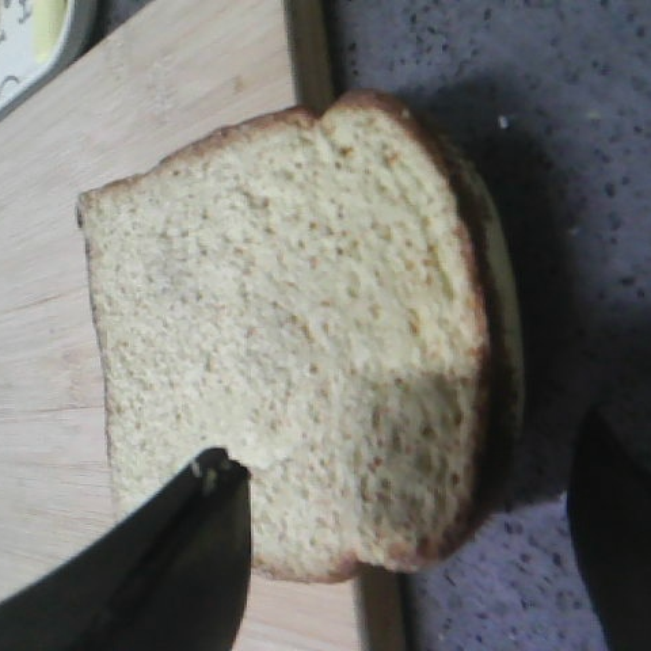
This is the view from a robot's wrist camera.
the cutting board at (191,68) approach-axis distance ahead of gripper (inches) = 5
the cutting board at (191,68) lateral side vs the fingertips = left
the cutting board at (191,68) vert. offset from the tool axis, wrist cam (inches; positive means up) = 3
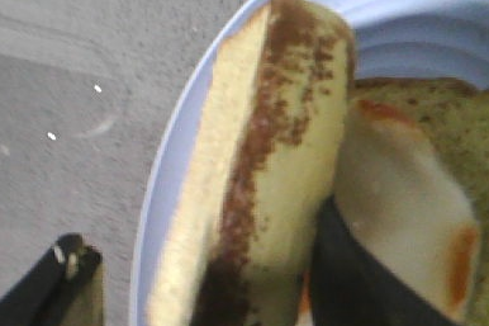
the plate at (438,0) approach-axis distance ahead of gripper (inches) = 4
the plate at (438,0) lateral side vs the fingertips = right
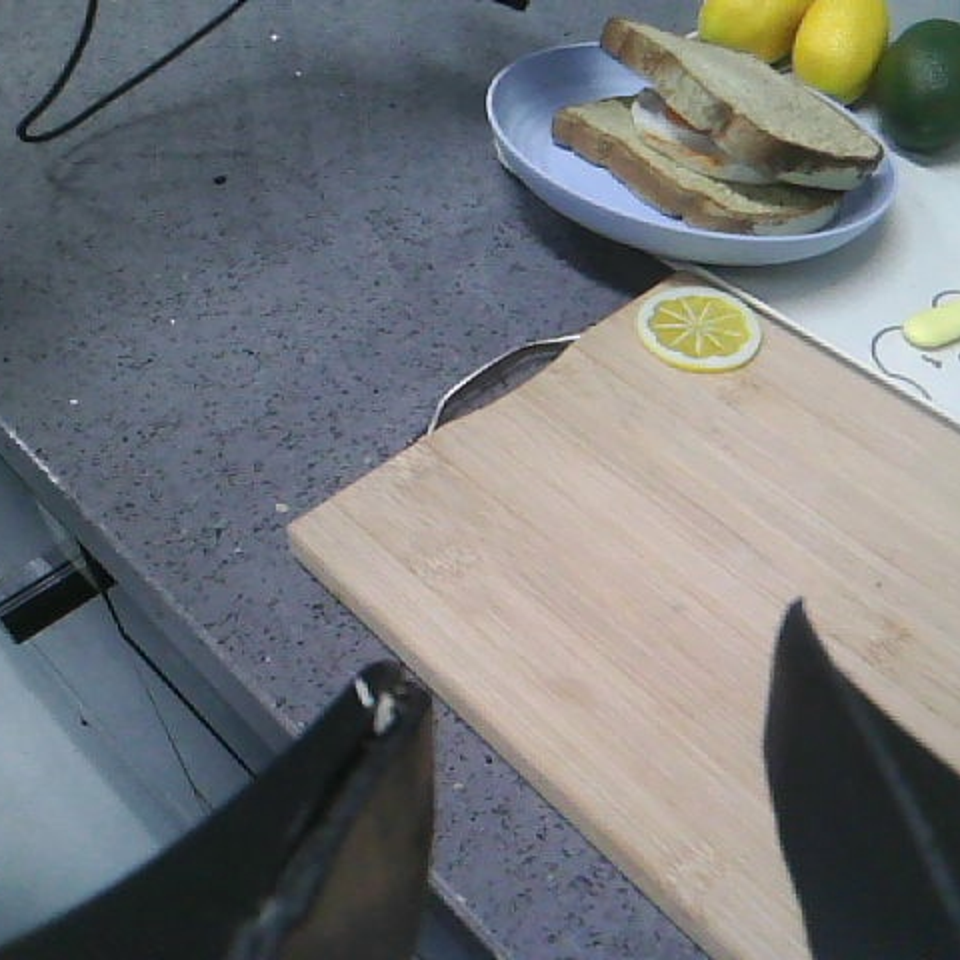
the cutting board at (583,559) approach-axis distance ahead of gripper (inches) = 9
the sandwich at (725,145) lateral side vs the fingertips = right
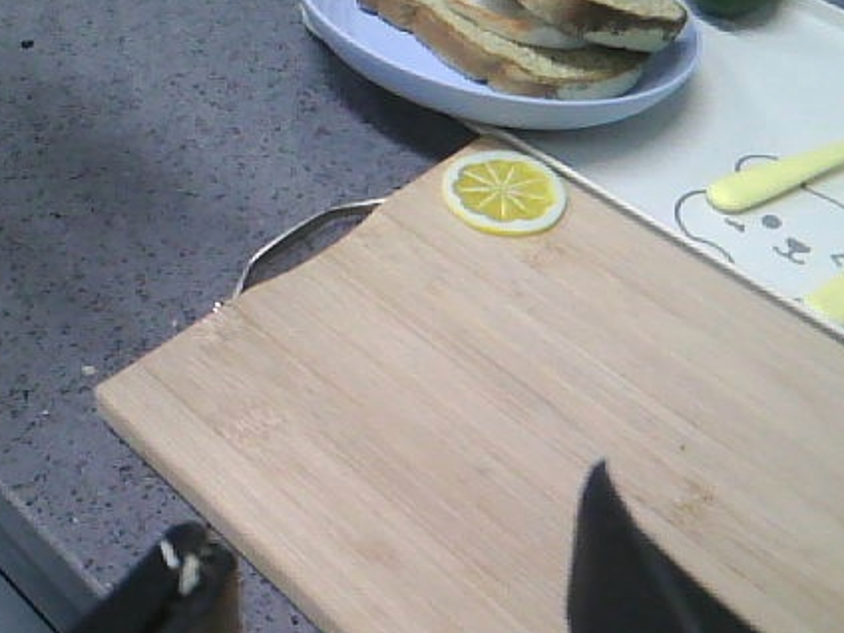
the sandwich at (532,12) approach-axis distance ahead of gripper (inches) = 17
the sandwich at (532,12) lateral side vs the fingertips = right
